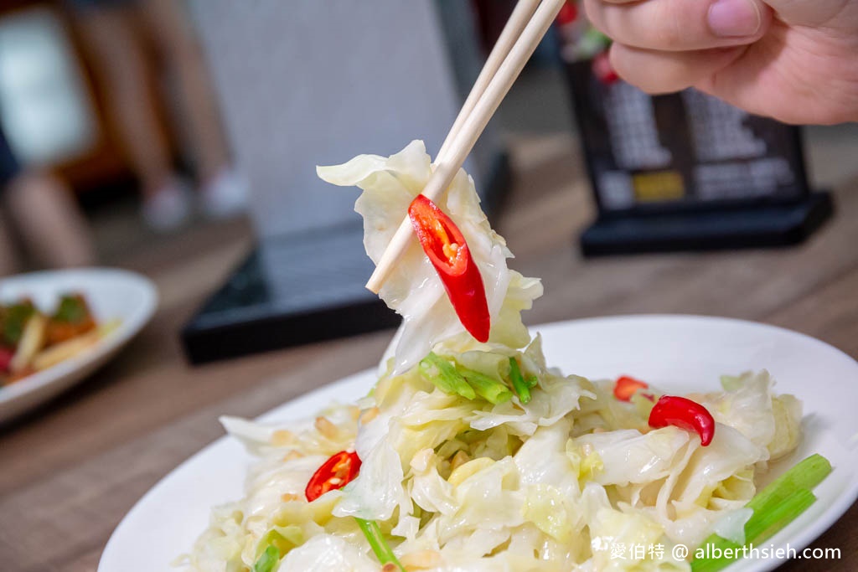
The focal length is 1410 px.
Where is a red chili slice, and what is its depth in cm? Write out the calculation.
Pixel: (453, 265)
Edge pixels: (419, 194), (488, 341)
Span in the image = √((488 − 419)² + (341 − 194)²) = 162 px
True span ≈ 5.2 cm
Distance = focal length × true span ÷ span in the image = 1410 × 5.2 ÷ 162 = 45.3 cm
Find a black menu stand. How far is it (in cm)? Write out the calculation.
Pixel: (687, 172)
Edge pixels: (581, 138), (829, 215)
Span in the image = √((829 − 581)² + (215 − 138)²) = 260 px
True span ≈ 12.7 cm
Distance = focal length × true span ÷ span in the image = 1410 × 12.7 ÷ 260 = 68.9 cm
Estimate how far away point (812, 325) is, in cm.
56.5
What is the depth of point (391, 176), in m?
0.458
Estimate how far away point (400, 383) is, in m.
0.485
